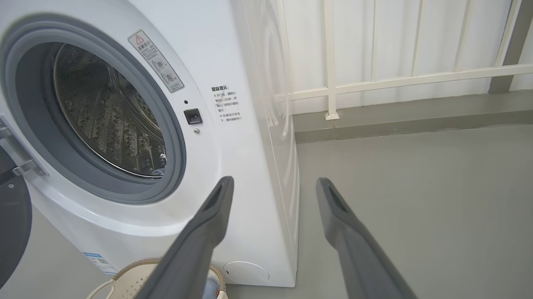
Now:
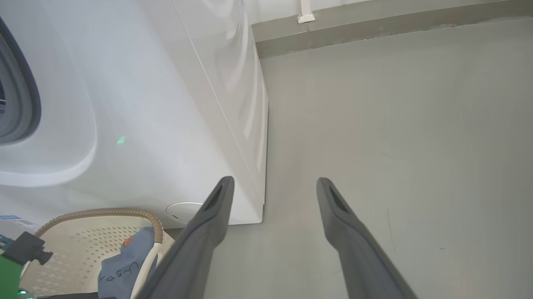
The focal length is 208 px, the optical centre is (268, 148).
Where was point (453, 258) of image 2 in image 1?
out of view
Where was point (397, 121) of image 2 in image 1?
[408, 212]
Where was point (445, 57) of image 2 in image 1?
[450, 158]
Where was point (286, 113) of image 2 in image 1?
[315, 193]
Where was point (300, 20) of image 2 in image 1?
[327, 118]
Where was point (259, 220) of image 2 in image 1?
[293, 284]
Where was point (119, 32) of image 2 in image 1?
[253, 167]
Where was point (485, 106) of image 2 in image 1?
[484, 205]
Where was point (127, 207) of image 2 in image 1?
hidden
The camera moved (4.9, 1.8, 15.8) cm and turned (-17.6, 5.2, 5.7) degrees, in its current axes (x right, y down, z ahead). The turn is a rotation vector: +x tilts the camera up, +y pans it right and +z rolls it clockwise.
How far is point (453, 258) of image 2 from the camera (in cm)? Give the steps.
In image 1: out of view, so can't triangulate
Estimated depth ≈ 28.8 cm
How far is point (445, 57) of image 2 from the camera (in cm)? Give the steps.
In image 1: (450, 158)
Lens distortion: too large to triangulate
Estimated depth ≈ 62.5 cm
